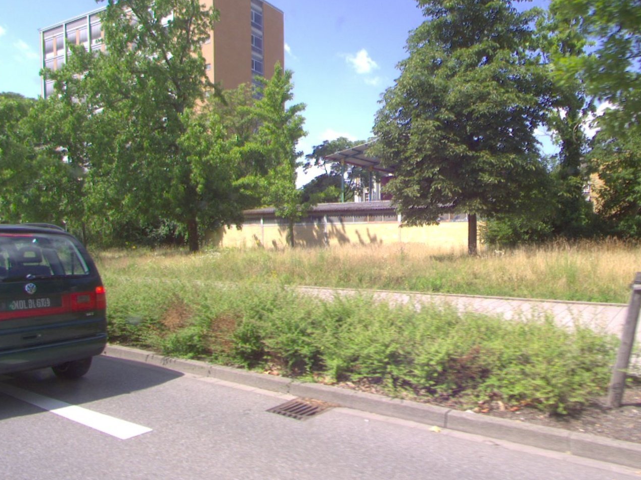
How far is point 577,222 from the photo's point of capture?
19610mm

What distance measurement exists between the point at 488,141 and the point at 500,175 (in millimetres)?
1398

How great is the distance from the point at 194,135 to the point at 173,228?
17.8 m

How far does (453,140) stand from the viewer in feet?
51.4

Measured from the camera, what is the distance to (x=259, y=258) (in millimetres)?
17153

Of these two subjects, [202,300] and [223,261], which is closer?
[202,300]

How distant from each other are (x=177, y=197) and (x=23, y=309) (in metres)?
19.4

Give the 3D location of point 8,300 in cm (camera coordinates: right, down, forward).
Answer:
(-290, 55, 509)

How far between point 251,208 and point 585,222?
26668mm

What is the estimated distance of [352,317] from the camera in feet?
19.5

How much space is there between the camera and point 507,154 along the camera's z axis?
15185 mm

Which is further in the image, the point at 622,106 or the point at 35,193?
the point at 35,193

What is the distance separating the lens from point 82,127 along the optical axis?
23012mm

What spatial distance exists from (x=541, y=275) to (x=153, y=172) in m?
20.3

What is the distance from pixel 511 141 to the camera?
1570cm

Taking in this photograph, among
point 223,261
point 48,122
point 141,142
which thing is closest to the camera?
point 223,261

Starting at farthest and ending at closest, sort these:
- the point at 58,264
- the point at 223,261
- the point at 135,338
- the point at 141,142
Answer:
the point at 141,142
the point at 223,261
the point at 135,338
the point at 58,264

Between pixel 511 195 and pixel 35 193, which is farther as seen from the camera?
pixel 35 193

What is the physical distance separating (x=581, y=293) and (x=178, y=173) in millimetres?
18546

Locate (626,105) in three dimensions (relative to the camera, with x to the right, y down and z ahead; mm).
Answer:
(2753, -1168, 4175)

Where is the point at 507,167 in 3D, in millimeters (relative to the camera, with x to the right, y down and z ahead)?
(5707, -2142, 14578)

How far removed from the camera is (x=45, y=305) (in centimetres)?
534

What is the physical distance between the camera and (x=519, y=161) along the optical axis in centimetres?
1446
